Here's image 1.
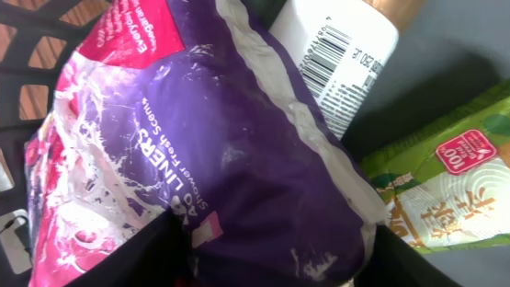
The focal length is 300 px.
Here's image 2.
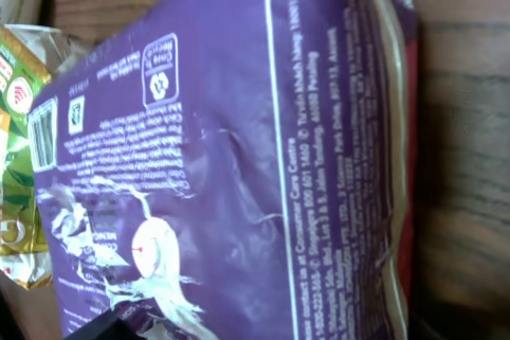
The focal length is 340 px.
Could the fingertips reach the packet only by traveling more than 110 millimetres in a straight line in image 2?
Yes.

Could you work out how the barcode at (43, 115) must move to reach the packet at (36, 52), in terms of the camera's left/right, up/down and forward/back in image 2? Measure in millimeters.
19 millimetres left / 32 millimetres up / 24 millimetres forward.

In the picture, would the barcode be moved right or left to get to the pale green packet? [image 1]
Right.

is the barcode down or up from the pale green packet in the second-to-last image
Up.

